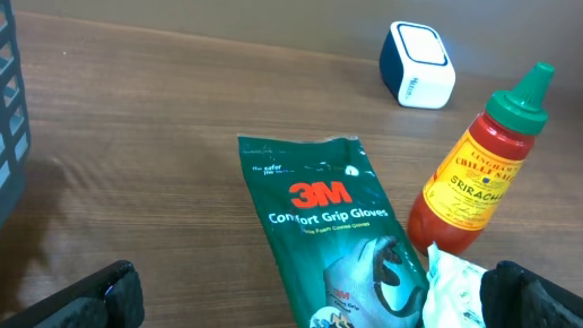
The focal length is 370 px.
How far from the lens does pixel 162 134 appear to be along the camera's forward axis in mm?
389

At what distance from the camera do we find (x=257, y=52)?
1.895ft

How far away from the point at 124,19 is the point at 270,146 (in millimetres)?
357

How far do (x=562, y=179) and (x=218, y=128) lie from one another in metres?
0.456

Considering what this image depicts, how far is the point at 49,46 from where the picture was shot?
0.474 metres

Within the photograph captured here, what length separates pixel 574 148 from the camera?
547 millimetres

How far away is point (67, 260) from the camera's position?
0.878 feet

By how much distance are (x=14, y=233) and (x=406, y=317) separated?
0.287m

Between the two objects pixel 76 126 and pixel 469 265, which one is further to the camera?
pixel 76 126

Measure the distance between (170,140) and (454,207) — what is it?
28.0cm

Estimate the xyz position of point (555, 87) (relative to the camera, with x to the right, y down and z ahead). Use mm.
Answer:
(570, -164, 742)

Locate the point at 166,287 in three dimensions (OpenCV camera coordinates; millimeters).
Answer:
(-87, 86, 266)

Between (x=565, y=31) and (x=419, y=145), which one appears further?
(x=565, y=31)

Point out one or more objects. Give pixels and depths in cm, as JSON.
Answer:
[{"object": "upright bottle", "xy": [469, 177], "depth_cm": 28.2}]

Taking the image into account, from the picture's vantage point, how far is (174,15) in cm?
56.1

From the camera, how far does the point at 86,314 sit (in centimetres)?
7.8

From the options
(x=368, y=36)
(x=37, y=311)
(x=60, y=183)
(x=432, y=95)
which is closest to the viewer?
(x=37, y=311)

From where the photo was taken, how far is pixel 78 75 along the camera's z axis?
439mm
